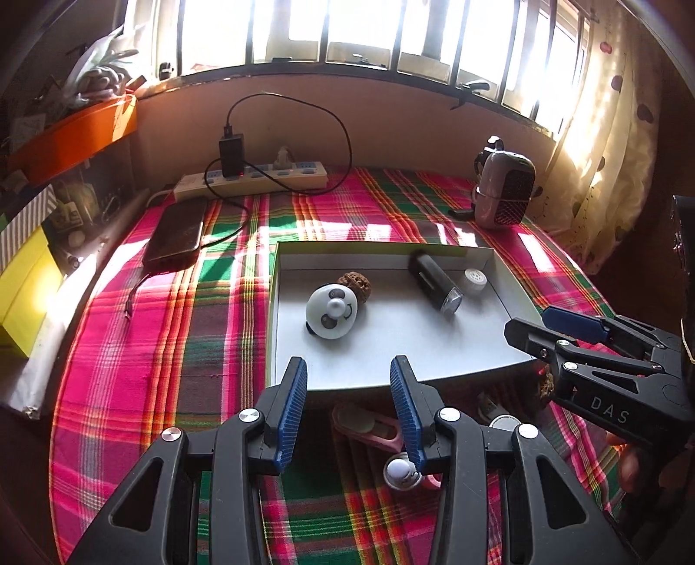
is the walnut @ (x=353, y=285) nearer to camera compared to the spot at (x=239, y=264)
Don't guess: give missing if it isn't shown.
Yes
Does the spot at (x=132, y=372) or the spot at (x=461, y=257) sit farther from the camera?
The spot at (x=461, y=257)
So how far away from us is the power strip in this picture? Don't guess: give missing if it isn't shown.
37.5 centimetres
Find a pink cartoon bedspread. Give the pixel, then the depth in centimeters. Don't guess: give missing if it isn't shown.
missing
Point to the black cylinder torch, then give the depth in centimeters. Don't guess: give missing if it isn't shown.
(x=434, y=282), 23.9 centimetres
